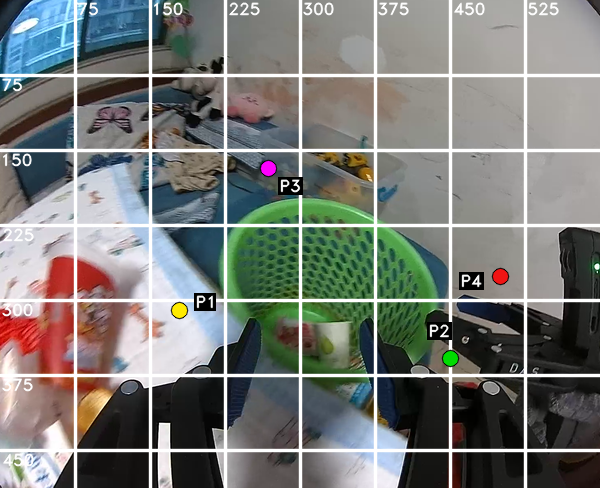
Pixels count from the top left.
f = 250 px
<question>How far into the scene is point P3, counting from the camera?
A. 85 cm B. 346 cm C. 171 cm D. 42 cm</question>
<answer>A</answer>
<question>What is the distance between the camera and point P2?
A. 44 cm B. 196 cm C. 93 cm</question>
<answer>C</answer>
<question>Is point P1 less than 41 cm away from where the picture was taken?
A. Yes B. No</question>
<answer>A</answer>
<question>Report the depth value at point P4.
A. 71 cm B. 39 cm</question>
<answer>A</answer>
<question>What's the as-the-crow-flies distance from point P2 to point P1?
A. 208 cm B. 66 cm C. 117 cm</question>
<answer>C</answer>
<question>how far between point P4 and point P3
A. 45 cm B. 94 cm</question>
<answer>B</answer>
